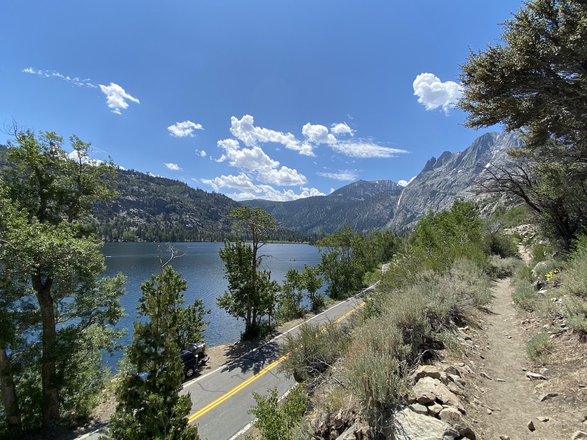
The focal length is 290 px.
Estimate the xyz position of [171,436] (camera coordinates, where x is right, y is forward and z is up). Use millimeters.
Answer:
(-2703, 6783, -4743)

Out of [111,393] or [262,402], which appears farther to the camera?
[111,393]

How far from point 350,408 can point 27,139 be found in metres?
16.4

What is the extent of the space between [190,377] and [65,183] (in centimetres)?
1288

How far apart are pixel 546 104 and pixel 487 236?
2692 centimetres

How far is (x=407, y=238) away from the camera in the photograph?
134ft

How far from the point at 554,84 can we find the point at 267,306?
21.6 m

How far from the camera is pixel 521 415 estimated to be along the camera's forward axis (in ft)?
16.4

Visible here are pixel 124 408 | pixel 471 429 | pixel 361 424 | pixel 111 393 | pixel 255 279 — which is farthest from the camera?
pixel 255 279

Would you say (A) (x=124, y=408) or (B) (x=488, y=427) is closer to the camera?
(B) (x=488, y=427)

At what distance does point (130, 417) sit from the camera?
6.94 m

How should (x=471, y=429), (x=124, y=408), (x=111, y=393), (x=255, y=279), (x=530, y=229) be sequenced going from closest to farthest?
(x=471, y=429)
(x=124, y=408)
(x=111, y=393)
(x=255, y=279)
(x=530, y=229)

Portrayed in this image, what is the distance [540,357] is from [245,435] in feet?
32.0

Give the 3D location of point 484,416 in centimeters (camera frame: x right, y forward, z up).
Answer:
(305, 496, -313)

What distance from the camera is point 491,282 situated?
58.3 feet

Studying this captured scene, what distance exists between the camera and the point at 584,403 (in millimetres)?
4754

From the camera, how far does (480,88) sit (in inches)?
321

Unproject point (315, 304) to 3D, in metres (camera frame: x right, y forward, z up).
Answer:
(2.49, 34.81, -9.69)

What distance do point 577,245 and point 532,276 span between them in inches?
146

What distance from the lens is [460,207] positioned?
103ft

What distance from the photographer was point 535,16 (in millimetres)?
7106

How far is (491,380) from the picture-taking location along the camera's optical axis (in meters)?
6.10

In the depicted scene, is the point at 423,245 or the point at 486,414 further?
the point at 423,245
